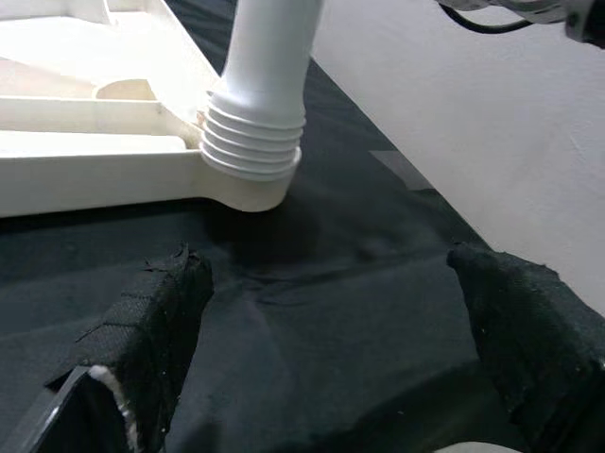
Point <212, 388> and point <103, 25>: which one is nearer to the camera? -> Going with point <212, 388>.
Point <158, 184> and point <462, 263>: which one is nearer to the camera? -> Going with point <462, 263>.
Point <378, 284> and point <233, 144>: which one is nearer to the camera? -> Going with point <233, 144>.
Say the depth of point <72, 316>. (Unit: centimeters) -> Around 15.6cm.
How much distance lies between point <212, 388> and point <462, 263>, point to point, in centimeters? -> They're about 11.4cm apart.
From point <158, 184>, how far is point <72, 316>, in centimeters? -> I get 7.5cm.
